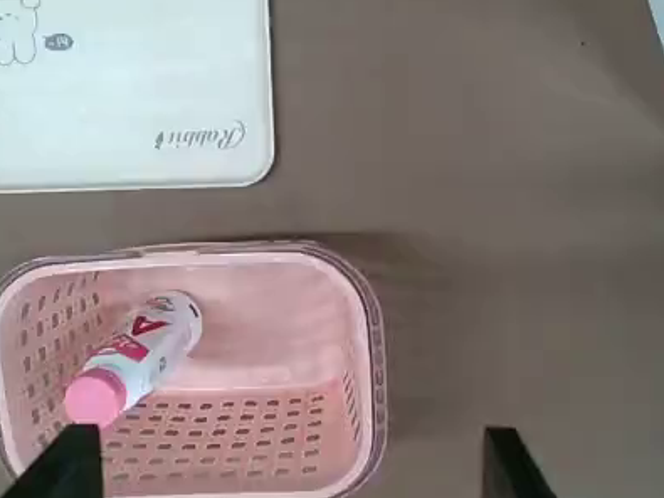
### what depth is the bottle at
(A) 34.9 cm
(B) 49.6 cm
B

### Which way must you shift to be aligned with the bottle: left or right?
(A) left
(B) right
A

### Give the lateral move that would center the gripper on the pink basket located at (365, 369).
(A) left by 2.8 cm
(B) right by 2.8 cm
B

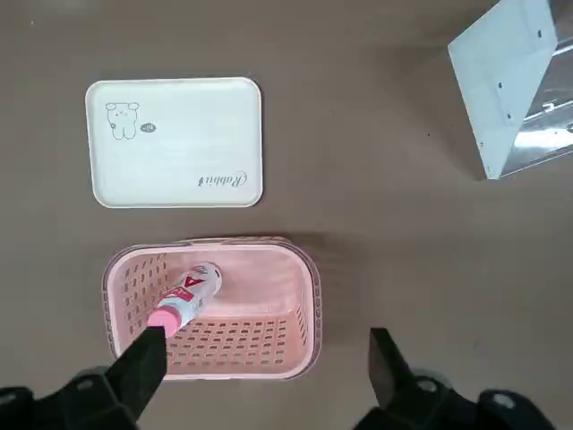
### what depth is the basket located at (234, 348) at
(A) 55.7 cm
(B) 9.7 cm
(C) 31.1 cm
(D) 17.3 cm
A

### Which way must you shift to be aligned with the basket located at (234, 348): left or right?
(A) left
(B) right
A

